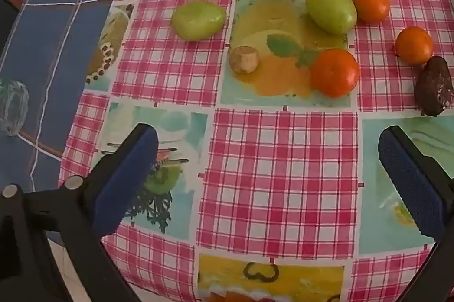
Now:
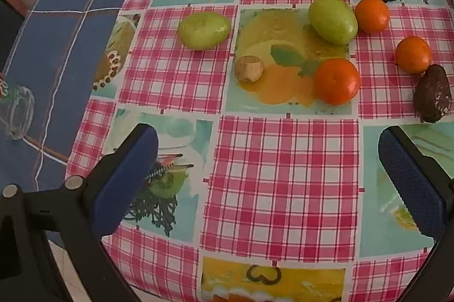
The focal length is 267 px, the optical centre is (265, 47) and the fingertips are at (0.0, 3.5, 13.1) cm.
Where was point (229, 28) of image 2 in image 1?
[224, 17]
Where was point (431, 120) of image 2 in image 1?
[432, 114]
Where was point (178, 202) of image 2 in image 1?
[172, 198]
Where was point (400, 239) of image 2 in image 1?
[400, 236]
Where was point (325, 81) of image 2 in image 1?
[323, 72]
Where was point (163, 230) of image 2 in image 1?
[158, 226]
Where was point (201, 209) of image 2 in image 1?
[196, 205]
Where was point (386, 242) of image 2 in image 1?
[385, 239]
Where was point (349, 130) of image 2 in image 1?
[348, 123]
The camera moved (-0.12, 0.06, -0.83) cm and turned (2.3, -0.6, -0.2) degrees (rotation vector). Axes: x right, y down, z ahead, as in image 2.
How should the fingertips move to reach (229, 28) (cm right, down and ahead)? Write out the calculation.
Match in image 1: (224, 17)
Lens distortion: small
With the camera's turn undone = (224, 17) rotated by (-2.3, 0.6, 0.2) degrees = (227, 28)
Parallax in x = 227 - 229 = -2 px, too small to triangulate
Estimated depth ≈ 26.4 cm
Right of the camera = (x - centre x) × depth / focal length = (229 - 265) × 26.4 / 267 = -3.6 cm
Down from the camera = (y - centre y) × depth / focal length = (28 - 47) × 26.4 / 267 = -1.9 cm
From the fingertips = (right, down, depth) - fingertips = (-3.6, -1.9, 26.4) - (0.0, 3.5, 13.1) = (-3.6, -5.4, 13.3) cm
Is that point where the fingertips would close? no
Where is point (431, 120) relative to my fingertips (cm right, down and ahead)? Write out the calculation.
Match in image 1: (432, 114)
Lens distortion: too large to triangulate
Estimated depth ≈ 19.0 cm
Right of the camera ≈ 14.1 cm
Down from the camera ≈ 6.3 cm
From the fingertips = (right, down, depth) - fingertips = (14.1, 6.3, 19.0) - (0.0, 3.5, 13.1) = (14.1, 2.8, 5.9) cm
Is that point where the fingertips would close? no
